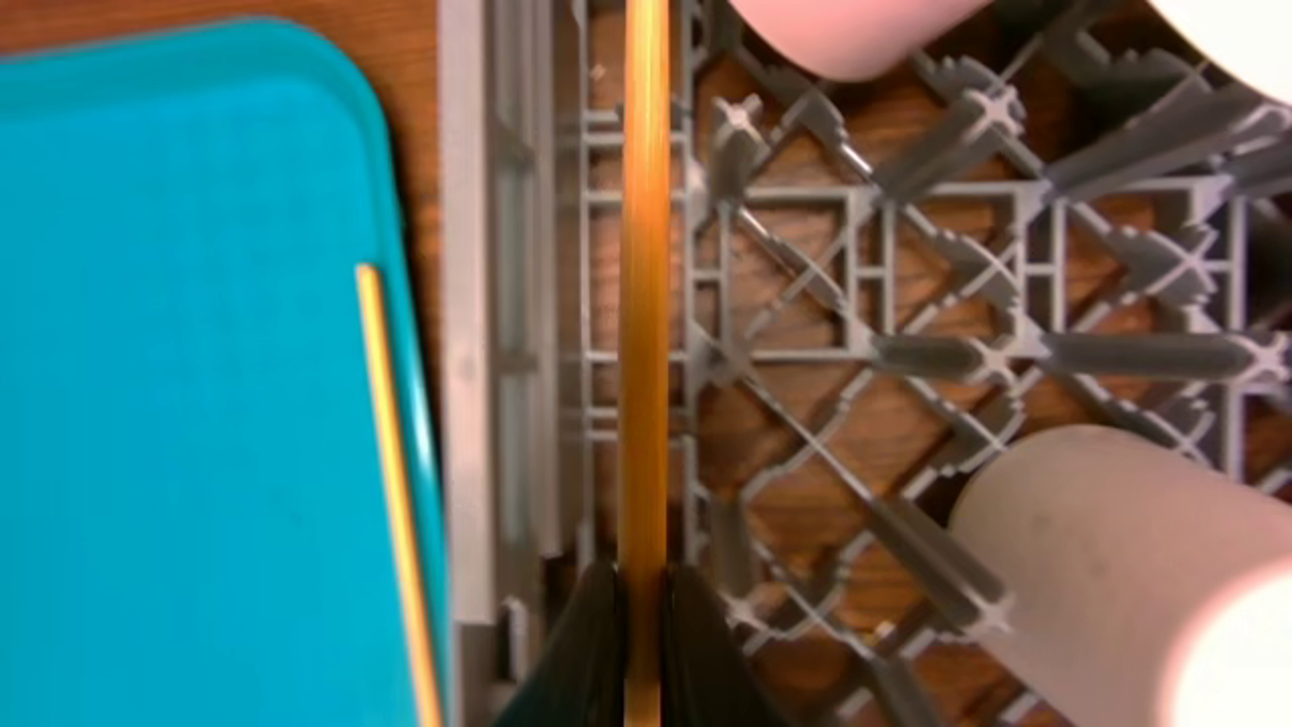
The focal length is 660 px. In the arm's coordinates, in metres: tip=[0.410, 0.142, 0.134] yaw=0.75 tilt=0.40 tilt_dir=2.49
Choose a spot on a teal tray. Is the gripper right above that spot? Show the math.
Teal tray: pixel (198, 596)
Where the gripper would land: (639, 600)
Gap right in the image ≈ -0.180 m
Gap up in the image ≈ -0.062 m
Image right, in the arm's axes = (cos(yaw), sin(yaw)) = (cos(0.75), sin(0.75)) = (0.732, 0.682)
Image up, in the arm's axes = (-sin(yaw), cos(yaw)) = (-0.682, 0.732)
Move = gap right * image right + gap up * image up = -0.180 * (0.732, 0.682) + (-0.062) * (-0.682, 0.732) = (-0.089, -0.168) m
Goal = tip + move = (0.410, 0.142) + (-0.089, -0.168) = (0.321, -0.026) m
Length of the move = sqrt((-0.089)^2 + (-0.168)^2) = 0.190 m
Lined up (within 0.02 m)? 0.190 >= 0.02, so no
